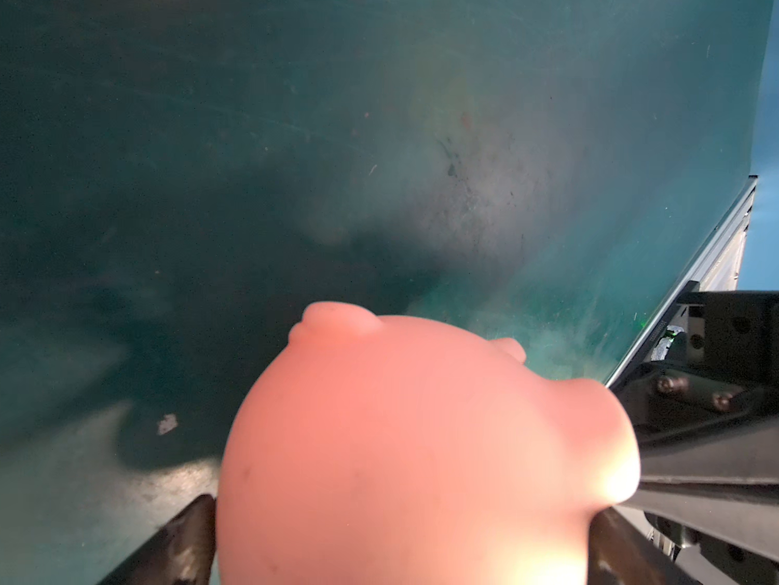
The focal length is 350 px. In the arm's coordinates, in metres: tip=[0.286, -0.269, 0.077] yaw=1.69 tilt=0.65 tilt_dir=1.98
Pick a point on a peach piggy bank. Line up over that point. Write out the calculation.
Peach piggy bank: at (415, 464)
Spot straight below the gripper: (395, 483)
Gap right in the image ~ -0.006 m, after correcting for the viewing angle (in raw pixels, the point is right of the landing spot)
Gap up in the image ~ 0.020 m
Image right, in the arm's axes = (cos(yaw), sin(yaw)) = (cos(1.69), sin(1.69)) = (-0.119, 0.993)
Image up, in the arm's axes = (-sin(yaw), cos(yaw)) = (-0.993, -0.119)
Move = gap right * image right + gap up * image up = -0.006 * (-0.119, 0.993) + 0.020 * (-0.993, -0.119) = (-0.019, -0.008) m
Goal = tip + move = (0.286, -0.269) + (-0.019, -0.008) = (0.267, -0.277) m
Length of the move = sqrt((-0.019)**2 + (-0.008)**2) = 0.021 m
Lined up to begin with (within 0.02 m)? 0.021 >= 0.02, so no
